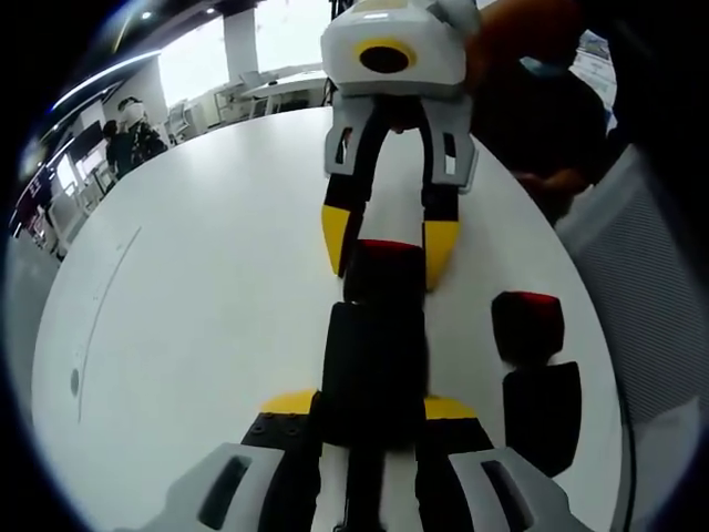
Operator: Where along the depth axis is point x=341, y=321, counting from the camera?
Robot: 4.6in
Operator: Depth to point x=407, y=458, please.
Robot: 4.1in
Operator: Let me know the depth of point x=442, y=273.
Robot: 6.8in
Operator: Camera-to-point x=188, y=381 range?
Robot: 4.7in
